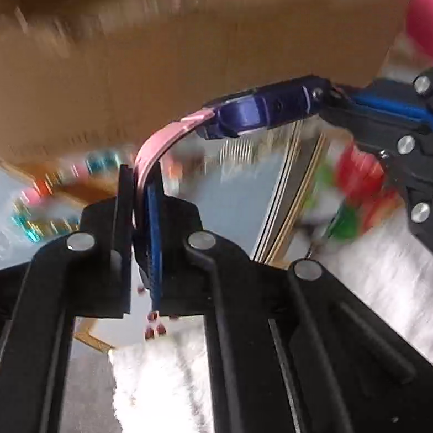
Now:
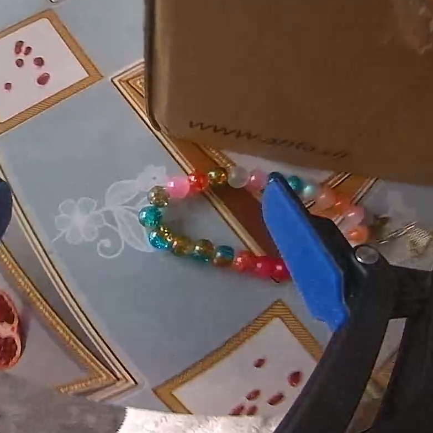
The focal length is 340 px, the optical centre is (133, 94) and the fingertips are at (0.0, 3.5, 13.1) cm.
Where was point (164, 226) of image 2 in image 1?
[32, 222]
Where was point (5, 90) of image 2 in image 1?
out of view
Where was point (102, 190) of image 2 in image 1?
out of view
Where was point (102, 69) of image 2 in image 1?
out of view
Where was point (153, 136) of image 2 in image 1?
[5, 172]
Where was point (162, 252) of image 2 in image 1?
[36, 238]
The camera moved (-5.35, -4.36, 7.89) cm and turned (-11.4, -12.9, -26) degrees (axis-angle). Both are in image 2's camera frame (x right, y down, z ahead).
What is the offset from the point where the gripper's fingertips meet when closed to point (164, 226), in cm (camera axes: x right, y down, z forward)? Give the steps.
Match in image 1: (32, 222)
Lens distortion: significant, but it mostly cancels in the depth
Without the rotation = (32, 222) rotated by (11.4, 12.9, 26) degrees = (85, 112)
Shift in y = 112 − 226 = -114 px
Pixels from centre = 112 − 94 = 18 px
Depth = (focal length × move down − pixels from centre × move ahead) ÷ shift = (340 × (-4.36) − 18 × 7.89) ÷ (-114) = (-1482.4 − 142.02) ÷ (-114) = -1624.42 ÷ (-114) = 14.2 cm
Right of the camera ≈ 1.4 cm
Down from the camera ≈ 5.8 cm
Offset = (right, down, depth) − fingertips = (1.4, 5.8, 14.2) − (0.0, 3.5, 13.1) = (1.4, 2.3, 1.1) cm
Would closing now pinch that exact spot? no
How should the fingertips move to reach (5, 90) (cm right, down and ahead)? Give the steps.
Match in image 1: out of view, so can't triangulate
Depth by eye ≈ 18.6 cm
Right of the camera ≈ -7.4 cm
Down from the camera ≈ -0.3 cm
Offset = (right, down, depth) − fingertips = (-7.4, -0.3, 18.6) − (0.0, 3.5, 13.1) = (-7.4, -3.8, 5.5) cm
Would closing now pinch that exact spot? no
